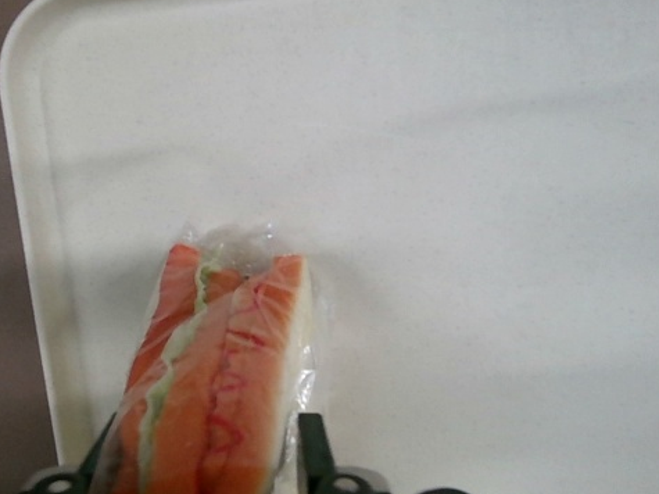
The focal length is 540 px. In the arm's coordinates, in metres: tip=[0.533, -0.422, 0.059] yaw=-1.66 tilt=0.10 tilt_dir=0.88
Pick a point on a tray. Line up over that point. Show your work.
Tray: at (458, 114)
Spot straight below the gripper: (220, 439)
Offset right in the image ~ 0.082 m
Offset up in the image ~ 0.104 m
Image right, in the arm's axes = (cos(yaw), sin(yaw)) = (cos(-1.66), sin(-1.66)) = (-0.089, -0.996)
Image up, in the arm's axes = (-sin(yaw), cos(yaw)) = (0.996, -0.089)
Move = offset right * image right + offset up * image up = 0.082 * (-0.089, -0.996) + 0.104 * (0.996, -0.089) = (0.096, -0.091) m
Goal = tip + move = (0.533, -0.422) + (0.096, -0.091) = (0.629, -0.513) m
Length of the move = sqrt(0.096**2 + (-0.091)**2) = 0.132 m
Lined up to begin with (within 0.02 m)? 0.132 >= 0.02, so no
